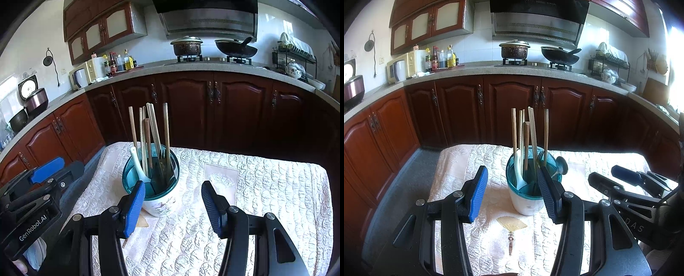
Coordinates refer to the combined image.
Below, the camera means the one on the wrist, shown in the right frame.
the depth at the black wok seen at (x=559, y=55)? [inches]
Roughly 32.2 in.
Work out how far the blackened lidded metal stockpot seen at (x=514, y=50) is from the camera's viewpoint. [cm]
Roughly 82.7 cm.
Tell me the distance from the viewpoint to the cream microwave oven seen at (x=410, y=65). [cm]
Roughly 85.8 cm.
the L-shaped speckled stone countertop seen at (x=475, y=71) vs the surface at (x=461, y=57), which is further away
The surface at (x=461, y=57).
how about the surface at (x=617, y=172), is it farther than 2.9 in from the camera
Yep.
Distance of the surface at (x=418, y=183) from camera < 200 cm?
Yep.
